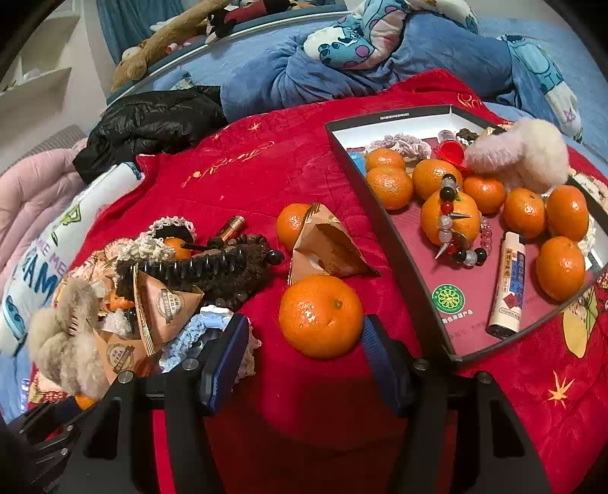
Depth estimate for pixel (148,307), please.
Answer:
11.8 cm
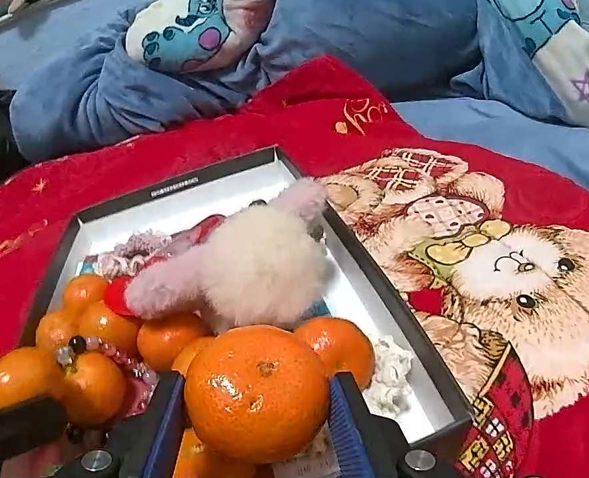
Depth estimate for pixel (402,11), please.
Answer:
52.2 cm
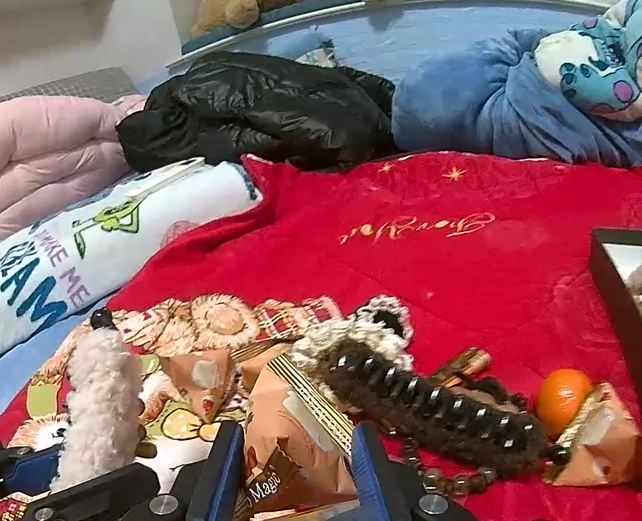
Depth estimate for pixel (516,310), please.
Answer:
26.8 cm
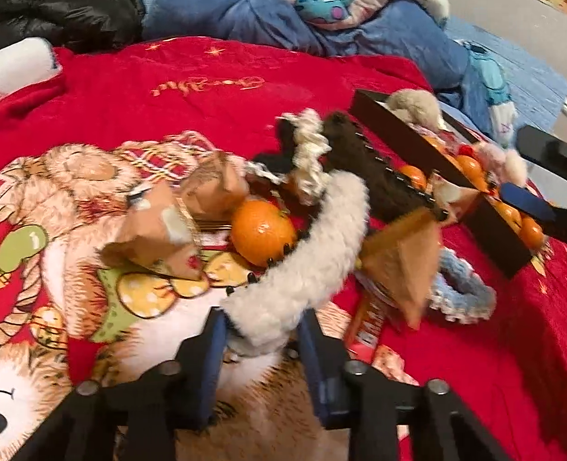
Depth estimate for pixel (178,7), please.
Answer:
47.3 cm
